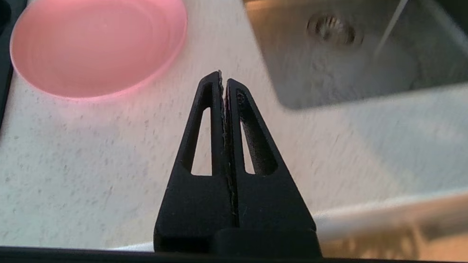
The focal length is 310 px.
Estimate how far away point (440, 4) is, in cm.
66.9
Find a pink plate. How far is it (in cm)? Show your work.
Pixel: (98, 37)
Edge pixels: (14, 67), (182, 3)
Size in the image = √((182 − 14)² + (67 − 3)²) = 180 px
Real size ≈ 20.0 cm
Distance from the camera = focal length × real size / size in the image = 310 × 20.0 / 180 = 34.4 cm
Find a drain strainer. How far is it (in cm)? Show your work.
Pixel: (329, 27)
Edge pixels: (309, 19), (361, 42)
Size in the image = √((361 − 309)² + (42 − 19)²) = 57 px
Real size ≈ 11.3 cm
Distance from the camera = focal length × real size / size in the image = 310 × 11.3 / 57 = 61.5 cm
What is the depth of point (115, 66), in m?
0.35
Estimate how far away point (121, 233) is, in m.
0.26
